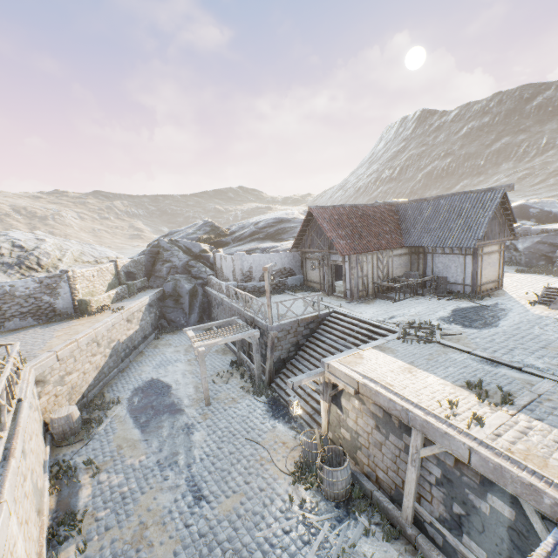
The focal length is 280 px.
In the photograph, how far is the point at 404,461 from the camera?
7398mm

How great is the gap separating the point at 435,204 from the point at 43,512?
23.4 meters

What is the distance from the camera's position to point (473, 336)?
11.0m

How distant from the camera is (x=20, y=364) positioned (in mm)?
9875

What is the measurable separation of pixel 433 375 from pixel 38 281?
72.8 feet

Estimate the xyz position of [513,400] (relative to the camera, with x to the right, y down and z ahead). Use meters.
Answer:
(5.89, 3.06, 7.02)

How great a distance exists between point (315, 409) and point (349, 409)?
2914mm

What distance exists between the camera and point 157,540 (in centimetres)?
759

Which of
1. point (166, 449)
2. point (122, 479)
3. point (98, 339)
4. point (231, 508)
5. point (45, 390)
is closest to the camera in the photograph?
point (231, 508)

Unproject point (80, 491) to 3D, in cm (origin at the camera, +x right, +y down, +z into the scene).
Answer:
(-662, 708, 930)

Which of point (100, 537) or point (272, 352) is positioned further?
point (272, 352)

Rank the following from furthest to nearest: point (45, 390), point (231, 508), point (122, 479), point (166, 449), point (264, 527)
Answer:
point (45, 390), point (166, 449), point (122, 479), point (231, 508), point (264, 527)

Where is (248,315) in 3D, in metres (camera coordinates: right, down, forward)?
(-1.83, 2.13, 16.45)

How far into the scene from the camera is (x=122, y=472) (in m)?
9.94

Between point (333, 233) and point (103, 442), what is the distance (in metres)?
15.4

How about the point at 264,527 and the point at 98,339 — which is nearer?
the point at 264,527

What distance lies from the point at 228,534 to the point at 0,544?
5.06 meters

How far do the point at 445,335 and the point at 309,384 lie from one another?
5.99 m

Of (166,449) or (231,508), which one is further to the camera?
(166,449)

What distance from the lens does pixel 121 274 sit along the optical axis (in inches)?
985

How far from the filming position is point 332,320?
15172 millimetres

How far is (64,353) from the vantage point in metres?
13.1

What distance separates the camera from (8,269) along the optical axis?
21875mm
